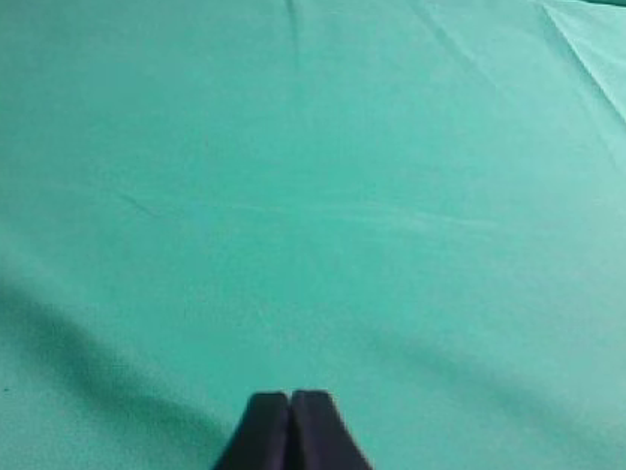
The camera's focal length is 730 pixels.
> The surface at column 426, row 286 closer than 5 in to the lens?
no
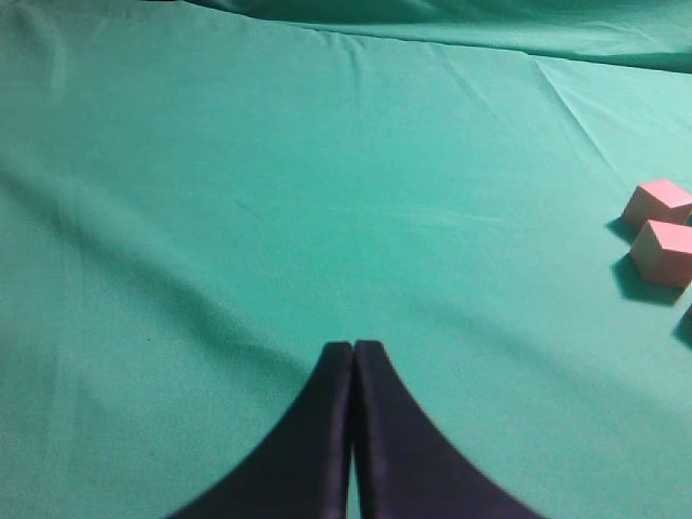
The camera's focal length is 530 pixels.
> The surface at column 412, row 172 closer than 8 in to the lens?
no
